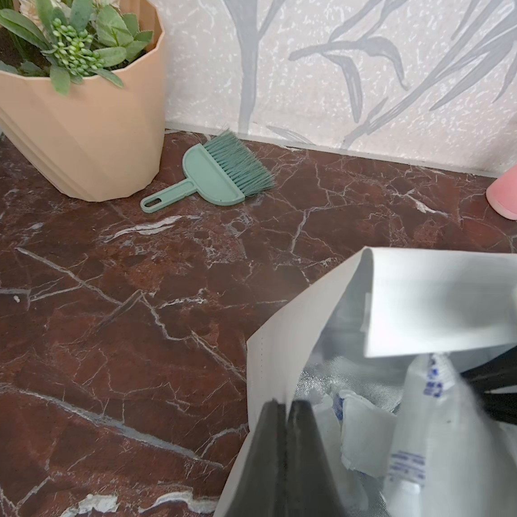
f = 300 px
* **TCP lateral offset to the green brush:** Left 98 millimetres.
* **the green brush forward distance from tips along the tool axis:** 410 millimetres.
